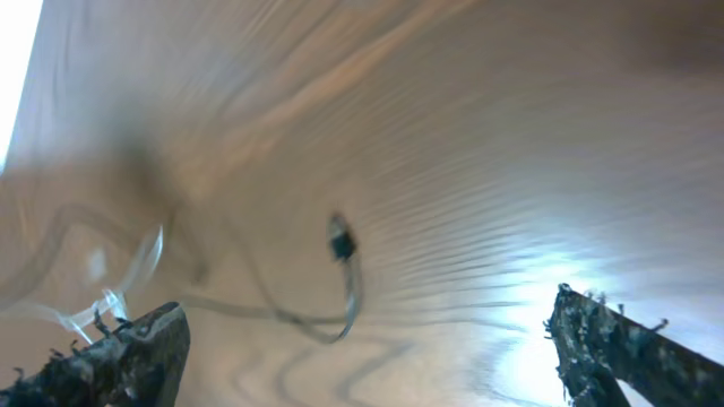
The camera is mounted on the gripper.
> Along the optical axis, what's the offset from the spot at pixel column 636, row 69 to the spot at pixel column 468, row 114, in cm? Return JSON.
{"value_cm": 5}
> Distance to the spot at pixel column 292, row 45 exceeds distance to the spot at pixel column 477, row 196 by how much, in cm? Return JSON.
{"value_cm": 5}
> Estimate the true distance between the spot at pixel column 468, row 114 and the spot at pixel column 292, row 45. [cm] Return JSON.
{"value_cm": 14}
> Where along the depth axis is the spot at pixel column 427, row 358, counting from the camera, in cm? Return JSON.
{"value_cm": 26}
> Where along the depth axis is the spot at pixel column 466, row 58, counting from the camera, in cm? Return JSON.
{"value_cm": 19}
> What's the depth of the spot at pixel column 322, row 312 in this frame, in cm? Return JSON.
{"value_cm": 31}
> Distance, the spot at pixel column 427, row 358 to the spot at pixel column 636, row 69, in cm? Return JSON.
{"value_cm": 21}
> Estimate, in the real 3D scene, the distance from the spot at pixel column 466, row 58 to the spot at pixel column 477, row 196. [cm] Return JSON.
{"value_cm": 7}
